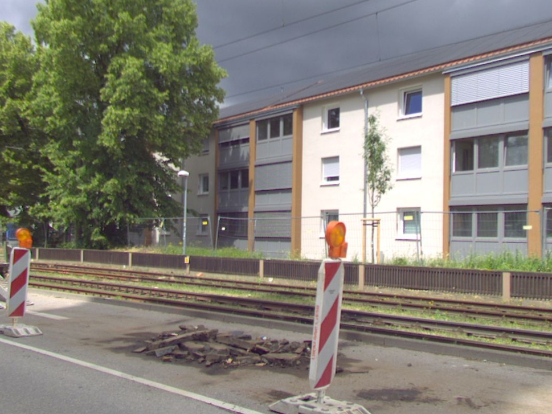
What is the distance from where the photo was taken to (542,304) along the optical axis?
12.6 m

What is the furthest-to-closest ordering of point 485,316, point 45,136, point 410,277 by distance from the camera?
point 45,136
point 410,277
point 485,316

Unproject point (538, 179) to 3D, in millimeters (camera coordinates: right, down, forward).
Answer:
(9229, -926, 20519)

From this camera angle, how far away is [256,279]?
741 inches

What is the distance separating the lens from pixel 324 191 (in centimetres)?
2889

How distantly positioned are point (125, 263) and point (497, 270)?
16.1 m

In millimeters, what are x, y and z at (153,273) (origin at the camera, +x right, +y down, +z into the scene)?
(-4863, 2563, 22288)

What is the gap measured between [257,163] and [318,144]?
4.28m

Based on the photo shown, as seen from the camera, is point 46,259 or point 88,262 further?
point 46,259

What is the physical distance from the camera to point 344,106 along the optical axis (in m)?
28.1

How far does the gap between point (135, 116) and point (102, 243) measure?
721 centimetres

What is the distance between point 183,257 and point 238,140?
43.9ft

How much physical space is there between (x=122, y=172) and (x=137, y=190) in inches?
51.1

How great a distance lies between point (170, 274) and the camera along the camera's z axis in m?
21.7

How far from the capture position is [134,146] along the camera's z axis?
31.1 metres

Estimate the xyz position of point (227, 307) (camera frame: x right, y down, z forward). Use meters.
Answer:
(-0.95, 1.88, 10.87)

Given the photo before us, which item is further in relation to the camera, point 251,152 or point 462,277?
point 251,152

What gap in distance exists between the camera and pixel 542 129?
2053 cm

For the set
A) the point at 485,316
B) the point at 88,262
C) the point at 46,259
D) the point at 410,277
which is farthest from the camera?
the point at 46,259

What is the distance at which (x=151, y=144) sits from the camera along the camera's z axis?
30.4 meters

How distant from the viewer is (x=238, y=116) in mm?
34792

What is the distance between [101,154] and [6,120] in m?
7.01

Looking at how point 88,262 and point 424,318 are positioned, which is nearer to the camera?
point 424,318
